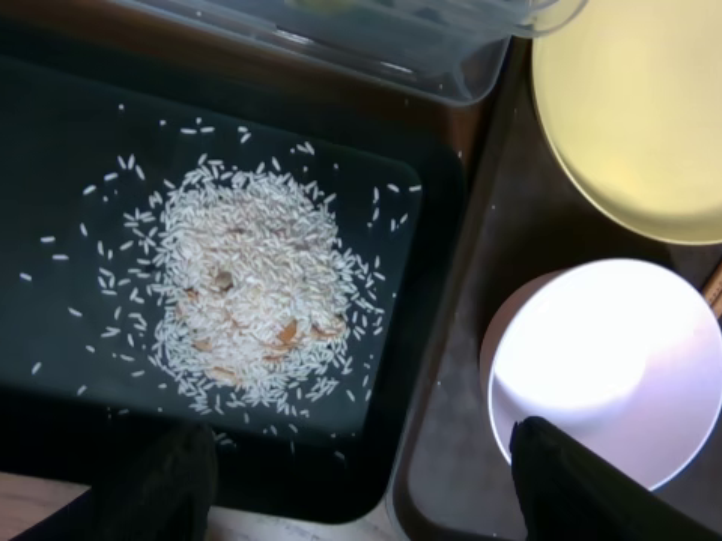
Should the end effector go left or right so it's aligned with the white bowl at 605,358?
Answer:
right
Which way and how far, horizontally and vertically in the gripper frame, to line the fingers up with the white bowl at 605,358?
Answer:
Right: 5.5 in; down: 3.6 in.
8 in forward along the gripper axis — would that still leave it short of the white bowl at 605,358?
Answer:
No.
